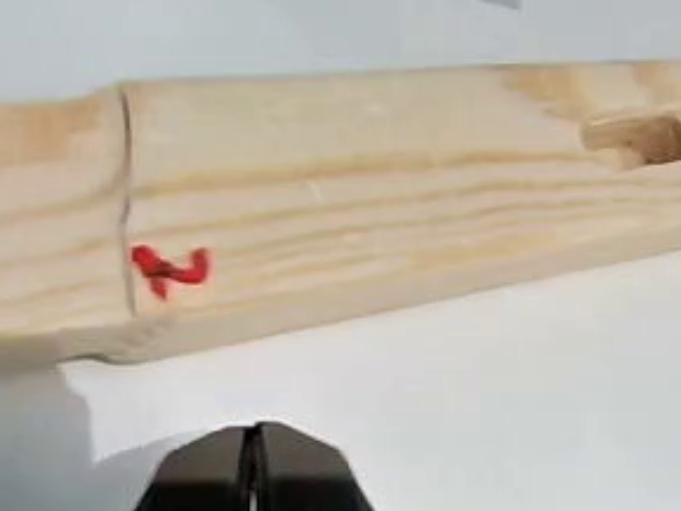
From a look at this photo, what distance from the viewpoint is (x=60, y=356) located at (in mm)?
112

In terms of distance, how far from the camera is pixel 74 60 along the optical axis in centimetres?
14.6

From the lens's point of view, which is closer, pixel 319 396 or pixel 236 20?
pixel 319 396

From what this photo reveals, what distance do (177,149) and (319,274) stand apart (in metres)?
0.032

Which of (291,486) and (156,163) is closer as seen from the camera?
(291,486)

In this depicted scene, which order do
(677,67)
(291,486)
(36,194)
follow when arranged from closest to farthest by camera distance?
(291,486), (36,194), (677,67)

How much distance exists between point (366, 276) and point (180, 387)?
3.8 cm

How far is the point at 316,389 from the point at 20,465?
5.5cm

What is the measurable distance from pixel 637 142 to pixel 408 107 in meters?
0.060

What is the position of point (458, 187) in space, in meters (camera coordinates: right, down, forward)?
(0.022, -0.012, 0.146)

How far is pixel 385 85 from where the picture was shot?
0.493 ft

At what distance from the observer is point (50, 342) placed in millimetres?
107

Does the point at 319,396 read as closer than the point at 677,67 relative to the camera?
Yes

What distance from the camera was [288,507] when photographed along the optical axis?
72 mm

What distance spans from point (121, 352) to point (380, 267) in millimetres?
48

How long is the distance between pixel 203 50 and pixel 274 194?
5.0cm

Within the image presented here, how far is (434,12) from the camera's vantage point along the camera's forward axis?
0.202 metres

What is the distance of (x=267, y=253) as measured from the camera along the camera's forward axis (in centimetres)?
12.2

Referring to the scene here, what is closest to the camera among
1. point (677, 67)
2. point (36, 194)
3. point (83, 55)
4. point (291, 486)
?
point (291, 486)

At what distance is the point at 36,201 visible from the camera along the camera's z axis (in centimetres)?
11.1

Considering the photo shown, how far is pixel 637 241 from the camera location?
17.2cm

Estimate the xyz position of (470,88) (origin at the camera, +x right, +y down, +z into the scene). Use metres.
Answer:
(0.026, -0.033, 0.160)

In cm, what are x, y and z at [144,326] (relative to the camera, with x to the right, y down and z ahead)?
(-3.1, 1.1, 11.1)
